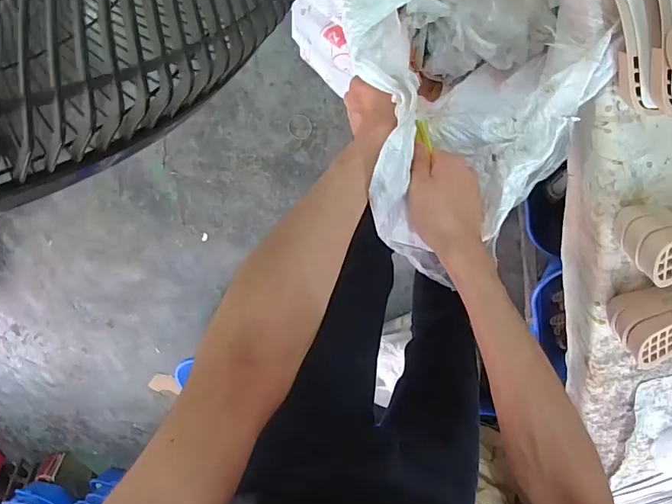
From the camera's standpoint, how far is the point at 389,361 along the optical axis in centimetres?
129.8

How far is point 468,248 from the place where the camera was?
1.296 feet

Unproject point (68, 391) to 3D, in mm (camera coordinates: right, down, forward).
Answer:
(-1368, 646, 2017)

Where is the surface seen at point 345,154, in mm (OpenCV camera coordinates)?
(8, -92, 438)

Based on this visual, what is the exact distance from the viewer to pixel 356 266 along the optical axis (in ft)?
2.22

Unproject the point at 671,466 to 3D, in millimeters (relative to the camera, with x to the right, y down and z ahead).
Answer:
(565, 349, 583)

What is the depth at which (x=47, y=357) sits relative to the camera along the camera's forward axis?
189.6cm

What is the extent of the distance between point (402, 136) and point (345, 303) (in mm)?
293

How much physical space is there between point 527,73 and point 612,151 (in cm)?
14.9

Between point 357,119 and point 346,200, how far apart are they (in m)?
0.11

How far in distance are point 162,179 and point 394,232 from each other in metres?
1.06

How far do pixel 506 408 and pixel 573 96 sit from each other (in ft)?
0.94

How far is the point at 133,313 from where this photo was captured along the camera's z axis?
157.2 cm

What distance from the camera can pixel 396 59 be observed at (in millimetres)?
431

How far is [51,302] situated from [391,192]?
1.76 meters

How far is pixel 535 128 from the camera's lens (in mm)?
416

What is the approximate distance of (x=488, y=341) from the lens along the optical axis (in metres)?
0.37

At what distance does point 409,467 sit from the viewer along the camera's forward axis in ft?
1.62
